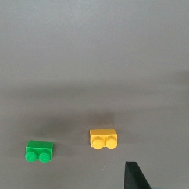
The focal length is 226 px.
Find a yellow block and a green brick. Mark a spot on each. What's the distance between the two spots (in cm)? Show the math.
Yellow block: at (104, 139), depth ≈ 53.2 cm
Green brick: at (40, 150), depth ≈ 53.3 cm
Difference in the image plane ≈ 15.4 cm
Depth difference = 53.3 − 53.2 = 0.1 cm
Total distance = √(difference in the image plane² + depth difference²) = √(15.4² + 0.1²) = 15.4 cm
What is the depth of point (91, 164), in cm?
58.6
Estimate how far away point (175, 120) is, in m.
0.567
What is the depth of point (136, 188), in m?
0.121
